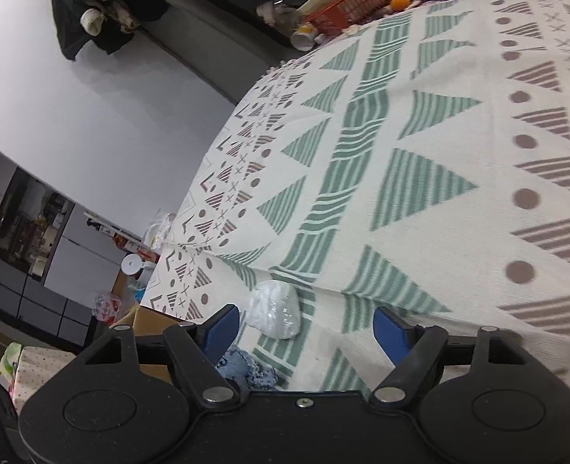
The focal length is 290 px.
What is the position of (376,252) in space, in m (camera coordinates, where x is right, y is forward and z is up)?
(0.061, 0.191, -0.014)

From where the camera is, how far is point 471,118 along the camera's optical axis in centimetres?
17.9

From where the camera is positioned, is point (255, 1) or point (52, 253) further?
point (52, 253)

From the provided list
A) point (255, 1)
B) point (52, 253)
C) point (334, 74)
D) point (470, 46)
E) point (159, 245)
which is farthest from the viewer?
point (52, 253)

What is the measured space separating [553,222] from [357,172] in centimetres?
16.9

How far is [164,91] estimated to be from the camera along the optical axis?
134.7 cm

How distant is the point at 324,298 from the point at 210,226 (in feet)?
0.943

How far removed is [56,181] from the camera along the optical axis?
3.469ft

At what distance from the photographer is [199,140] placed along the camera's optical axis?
4.952ft

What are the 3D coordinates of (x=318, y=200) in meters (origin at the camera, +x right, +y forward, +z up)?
(0.032, 0.276, 0.030)

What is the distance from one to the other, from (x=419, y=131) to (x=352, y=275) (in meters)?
0.131

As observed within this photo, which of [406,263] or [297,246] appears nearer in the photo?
[406,263]

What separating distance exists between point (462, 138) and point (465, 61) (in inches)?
3.93

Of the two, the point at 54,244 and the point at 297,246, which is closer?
the point at 297,246

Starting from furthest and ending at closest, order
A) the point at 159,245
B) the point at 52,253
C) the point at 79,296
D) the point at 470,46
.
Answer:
the point at 79,296, the point at 52,253, the point at 159,245, the point at 470,46

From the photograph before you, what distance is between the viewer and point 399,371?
63 mm

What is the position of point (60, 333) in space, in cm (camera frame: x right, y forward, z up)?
(-241.6, 229.5, -104.3)

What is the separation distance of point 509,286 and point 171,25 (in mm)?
1605

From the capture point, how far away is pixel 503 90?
16.4cm

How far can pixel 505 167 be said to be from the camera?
0.147 meters

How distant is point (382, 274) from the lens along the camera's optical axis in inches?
7.05

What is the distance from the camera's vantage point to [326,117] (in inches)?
13.14

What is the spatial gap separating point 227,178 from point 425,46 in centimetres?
35.2
